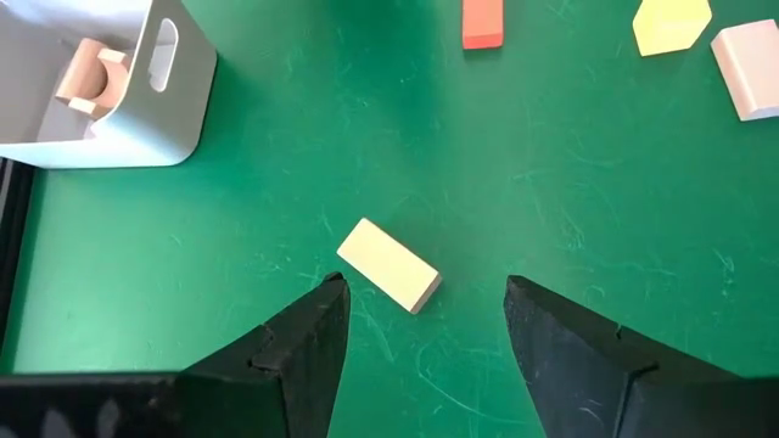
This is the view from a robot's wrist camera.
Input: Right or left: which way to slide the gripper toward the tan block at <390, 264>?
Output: Left.
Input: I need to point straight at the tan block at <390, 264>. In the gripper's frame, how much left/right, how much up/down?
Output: Left 0.012 m and down 0.051 m.
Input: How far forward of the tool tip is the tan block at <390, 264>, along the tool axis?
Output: 0.122 m.
